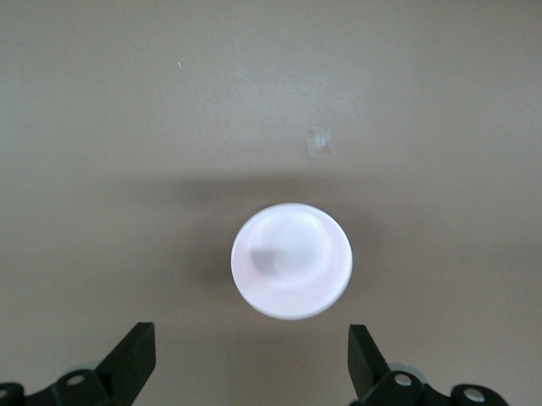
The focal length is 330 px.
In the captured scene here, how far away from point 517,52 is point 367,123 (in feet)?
0.523

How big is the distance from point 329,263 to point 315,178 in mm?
94

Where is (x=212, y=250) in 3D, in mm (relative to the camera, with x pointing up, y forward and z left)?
(-49, 365, 68)

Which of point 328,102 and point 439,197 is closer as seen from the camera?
point 328,102

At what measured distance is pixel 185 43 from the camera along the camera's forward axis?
316 mm

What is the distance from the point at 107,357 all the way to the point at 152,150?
0.257 meters

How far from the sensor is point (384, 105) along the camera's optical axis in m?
0.332

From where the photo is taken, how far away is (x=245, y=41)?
31.6 cm

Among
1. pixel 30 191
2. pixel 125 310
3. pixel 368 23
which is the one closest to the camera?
pixel 368 23

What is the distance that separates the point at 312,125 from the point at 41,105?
0.274m

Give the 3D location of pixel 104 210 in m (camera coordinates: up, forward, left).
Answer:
(-0.004, 0.351, 0.182)

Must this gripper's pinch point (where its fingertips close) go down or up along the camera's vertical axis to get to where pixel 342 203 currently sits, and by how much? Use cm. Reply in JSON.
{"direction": "up", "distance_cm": 6.6}

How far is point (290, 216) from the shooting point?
0.356 metres

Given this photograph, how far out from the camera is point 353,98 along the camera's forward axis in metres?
0.330

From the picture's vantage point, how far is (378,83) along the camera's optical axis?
327 millimetres

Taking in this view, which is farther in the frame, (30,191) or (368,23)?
(30,191)

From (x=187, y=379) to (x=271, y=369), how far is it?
10.4cm

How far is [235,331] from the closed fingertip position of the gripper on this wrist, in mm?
242

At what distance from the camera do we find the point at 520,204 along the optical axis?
1.173 feet

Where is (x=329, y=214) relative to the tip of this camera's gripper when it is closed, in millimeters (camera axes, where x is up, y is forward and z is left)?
(54, 193, -71)

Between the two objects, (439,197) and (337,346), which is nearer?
(439,197)

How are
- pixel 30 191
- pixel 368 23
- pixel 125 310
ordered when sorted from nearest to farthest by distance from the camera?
pixel 368 23 < pixel 30 191 < pixel 125 310

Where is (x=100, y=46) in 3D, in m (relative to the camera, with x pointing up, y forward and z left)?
(0.156, 0.315, 0.168)

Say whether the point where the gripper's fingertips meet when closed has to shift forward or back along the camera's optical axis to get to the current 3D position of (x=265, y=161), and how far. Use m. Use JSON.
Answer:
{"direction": "forward", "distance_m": 0.179}

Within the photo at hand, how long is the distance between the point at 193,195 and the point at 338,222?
15.9 centimetres

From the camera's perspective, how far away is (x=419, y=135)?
13.36 inches

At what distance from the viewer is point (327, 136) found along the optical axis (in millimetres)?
339
